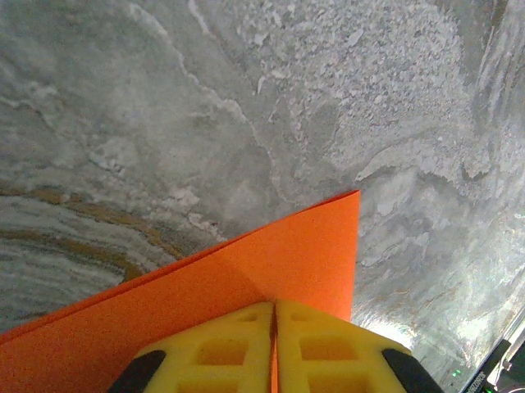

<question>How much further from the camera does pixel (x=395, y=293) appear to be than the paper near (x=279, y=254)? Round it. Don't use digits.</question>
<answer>six centimetres</answer>
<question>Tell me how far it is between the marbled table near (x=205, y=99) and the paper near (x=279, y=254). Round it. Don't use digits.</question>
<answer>five centimetres</answer>
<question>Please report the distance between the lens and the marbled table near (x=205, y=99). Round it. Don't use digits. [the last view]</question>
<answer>six centimetres</answer>
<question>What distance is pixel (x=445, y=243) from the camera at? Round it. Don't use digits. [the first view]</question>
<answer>seventeen centimetres</answer>
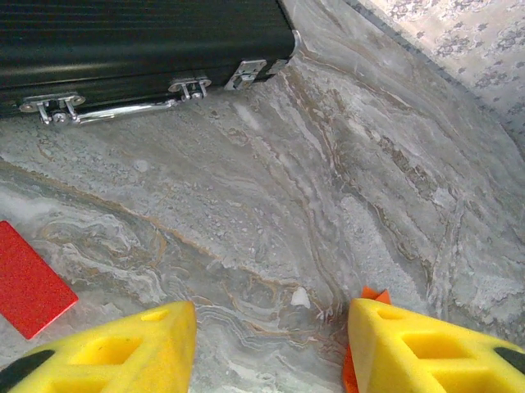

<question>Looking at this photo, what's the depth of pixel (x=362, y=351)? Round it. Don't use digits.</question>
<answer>eight centimetres</answer>
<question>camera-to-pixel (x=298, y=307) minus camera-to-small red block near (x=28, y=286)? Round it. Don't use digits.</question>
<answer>eleven centimetres</answer>
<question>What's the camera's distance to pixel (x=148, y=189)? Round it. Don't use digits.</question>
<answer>twenty-five centimetres</answer>
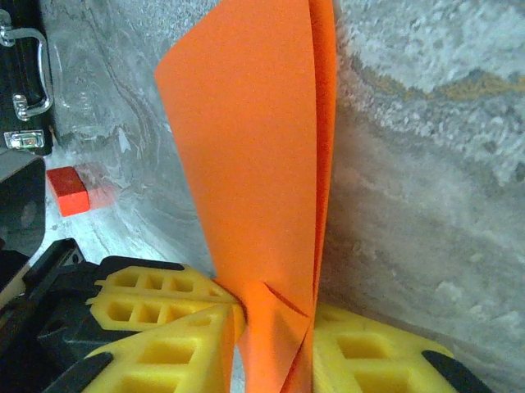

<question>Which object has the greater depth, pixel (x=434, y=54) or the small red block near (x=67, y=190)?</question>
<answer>the small red block near (x=67, y=190)</answer>
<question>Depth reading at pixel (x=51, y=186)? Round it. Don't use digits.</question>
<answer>thirty-seven centimetres</answer>
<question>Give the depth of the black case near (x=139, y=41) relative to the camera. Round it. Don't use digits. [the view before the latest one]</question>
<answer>nineteen centimetres</answer>
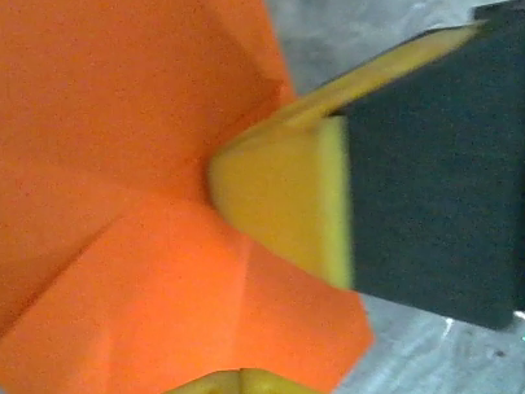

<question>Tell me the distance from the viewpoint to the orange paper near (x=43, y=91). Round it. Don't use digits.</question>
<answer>ten centimetres</answer>
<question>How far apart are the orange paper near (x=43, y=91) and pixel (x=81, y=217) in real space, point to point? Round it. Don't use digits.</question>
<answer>three centimetres</answer>
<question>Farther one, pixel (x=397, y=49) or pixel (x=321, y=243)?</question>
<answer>pixel (x=397, y=49)</answer>
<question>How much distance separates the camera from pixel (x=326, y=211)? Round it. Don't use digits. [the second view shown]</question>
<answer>thirty-four centimetres</answer>
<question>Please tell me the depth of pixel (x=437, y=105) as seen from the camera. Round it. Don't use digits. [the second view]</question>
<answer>fifty-two centimetres</answer>
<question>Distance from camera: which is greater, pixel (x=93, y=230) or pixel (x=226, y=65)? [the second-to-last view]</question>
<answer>pixel (x=93, y=230)</answer>
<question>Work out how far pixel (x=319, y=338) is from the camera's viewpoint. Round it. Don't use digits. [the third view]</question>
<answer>seven centimetres</answer>
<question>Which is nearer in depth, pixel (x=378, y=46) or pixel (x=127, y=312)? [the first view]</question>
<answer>pixel (x=127, y=312)</answer>
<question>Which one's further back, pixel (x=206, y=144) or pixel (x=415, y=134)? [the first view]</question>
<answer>pixel (x=415, y=134)</answer>
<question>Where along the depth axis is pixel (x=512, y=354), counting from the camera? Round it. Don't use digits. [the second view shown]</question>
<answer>six centimetres</answer>
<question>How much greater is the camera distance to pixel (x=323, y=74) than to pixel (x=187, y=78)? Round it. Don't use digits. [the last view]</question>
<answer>three centimetres</answer>
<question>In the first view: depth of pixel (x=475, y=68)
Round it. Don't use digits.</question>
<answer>thirteen centimetres</answer>
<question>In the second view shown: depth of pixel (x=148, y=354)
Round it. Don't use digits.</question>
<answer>six centimetres</answer>
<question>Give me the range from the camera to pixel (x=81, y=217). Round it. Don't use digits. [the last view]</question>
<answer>ten centimetres</answer>
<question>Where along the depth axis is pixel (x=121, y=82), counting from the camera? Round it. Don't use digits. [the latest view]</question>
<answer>eleven centimetres</answer>
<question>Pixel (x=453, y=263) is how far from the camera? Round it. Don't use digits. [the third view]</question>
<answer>seven centimetres</answer>
